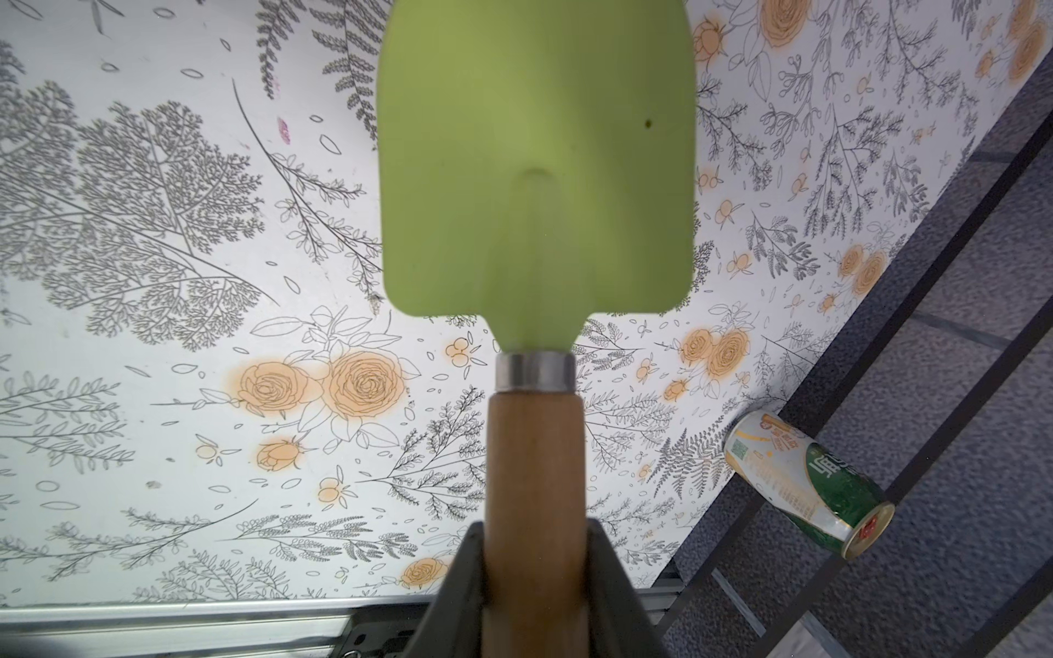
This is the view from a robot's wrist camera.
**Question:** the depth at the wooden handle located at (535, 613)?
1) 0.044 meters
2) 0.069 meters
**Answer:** 2

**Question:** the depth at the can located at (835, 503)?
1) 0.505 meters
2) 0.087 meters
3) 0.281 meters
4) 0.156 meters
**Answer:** 3

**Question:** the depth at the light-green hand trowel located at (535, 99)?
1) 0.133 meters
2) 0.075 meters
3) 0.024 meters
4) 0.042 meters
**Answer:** 2

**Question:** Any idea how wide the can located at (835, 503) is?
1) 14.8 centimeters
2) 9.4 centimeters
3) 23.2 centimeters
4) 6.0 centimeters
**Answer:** 4

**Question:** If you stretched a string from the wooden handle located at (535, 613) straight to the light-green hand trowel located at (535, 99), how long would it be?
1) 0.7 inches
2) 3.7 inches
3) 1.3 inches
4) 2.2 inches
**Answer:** 2

